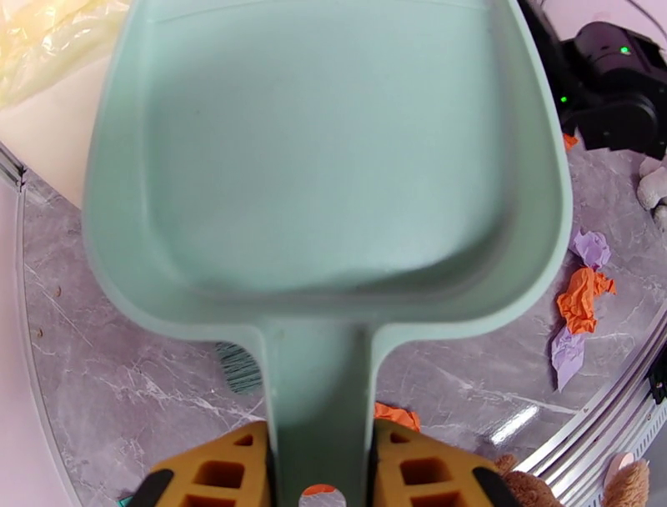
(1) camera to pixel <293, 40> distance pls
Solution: 10.2 centimetres
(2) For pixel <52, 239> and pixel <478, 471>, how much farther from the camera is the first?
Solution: 29.5 centimetres
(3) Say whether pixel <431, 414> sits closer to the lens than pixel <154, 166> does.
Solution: no
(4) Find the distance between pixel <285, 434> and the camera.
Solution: 7.2 centimetres
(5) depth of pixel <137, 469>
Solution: 27.3 centimetres
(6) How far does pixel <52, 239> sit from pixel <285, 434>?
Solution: 46.0 centimetres
